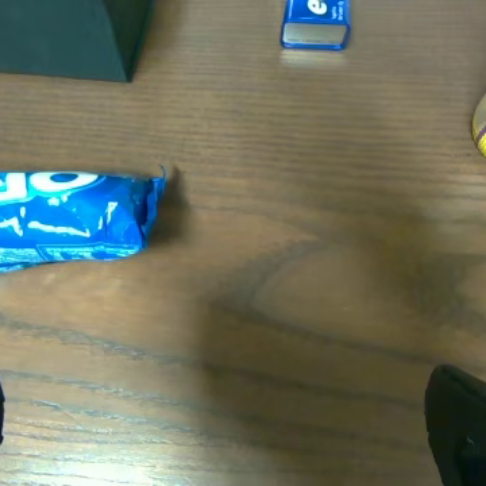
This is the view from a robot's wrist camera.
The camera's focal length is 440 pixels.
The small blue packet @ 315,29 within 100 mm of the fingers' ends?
no
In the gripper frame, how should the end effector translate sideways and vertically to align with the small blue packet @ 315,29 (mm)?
60 to the right, 78 up
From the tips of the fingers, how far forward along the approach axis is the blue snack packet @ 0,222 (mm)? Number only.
97
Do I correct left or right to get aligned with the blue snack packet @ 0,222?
left
